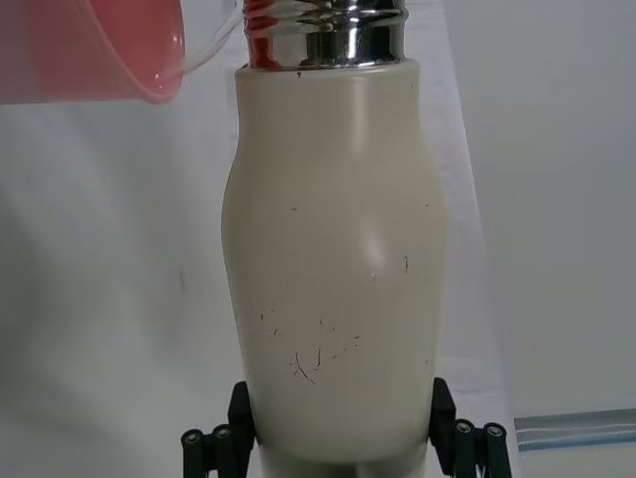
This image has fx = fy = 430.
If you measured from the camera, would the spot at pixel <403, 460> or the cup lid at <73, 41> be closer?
The cup lid at <73, 41>.
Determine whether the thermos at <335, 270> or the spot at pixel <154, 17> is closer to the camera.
The thermos at <335, 270>.
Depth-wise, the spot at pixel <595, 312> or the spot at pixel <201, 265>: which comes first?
The spot at pixel <201, 265>.
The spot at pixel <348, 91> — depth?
9.6 centimetres.
